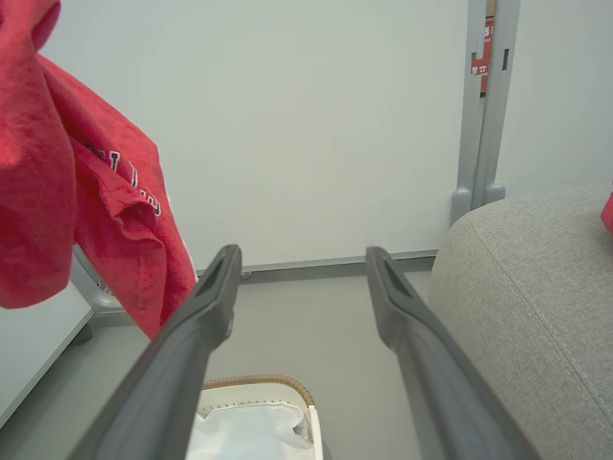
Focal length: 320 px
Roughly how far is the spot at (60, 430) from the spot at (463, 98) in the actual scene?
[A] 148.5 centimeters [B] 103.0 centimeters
B
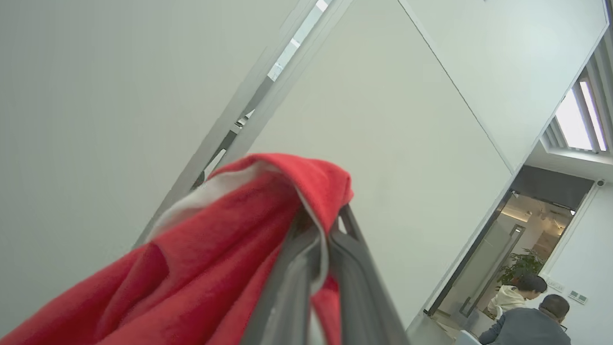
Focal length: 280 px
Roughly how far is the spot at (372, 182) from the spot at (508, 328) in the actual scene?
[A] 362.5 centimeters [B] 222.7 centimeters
B
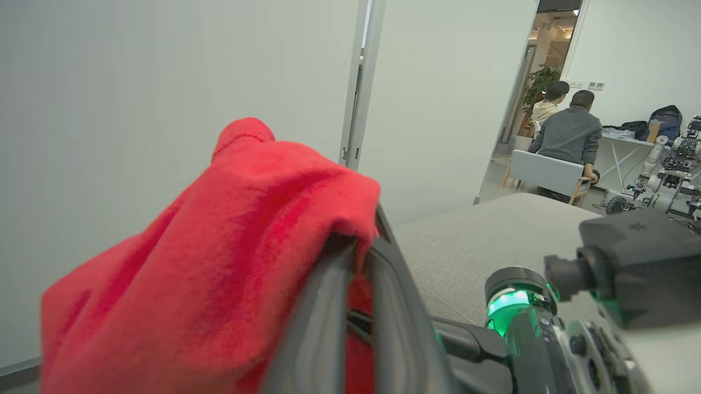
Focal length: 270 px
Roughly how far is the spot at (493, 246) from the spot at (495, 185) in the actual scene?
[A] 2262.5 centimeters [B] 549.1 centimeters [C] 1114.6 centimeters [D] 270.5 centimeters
D
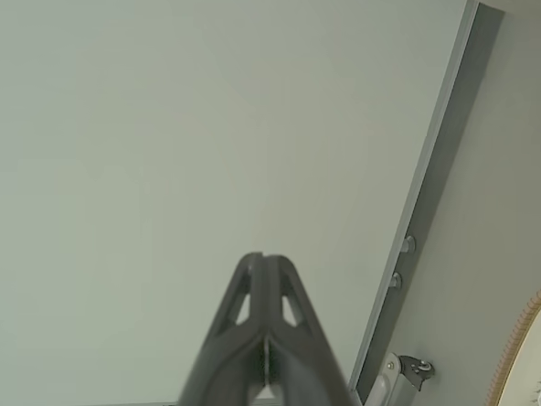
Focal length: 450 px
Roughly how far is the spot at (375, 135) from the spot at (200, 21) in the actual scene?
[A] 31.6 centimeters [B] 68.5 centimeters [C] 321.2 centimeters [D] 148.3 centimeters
A
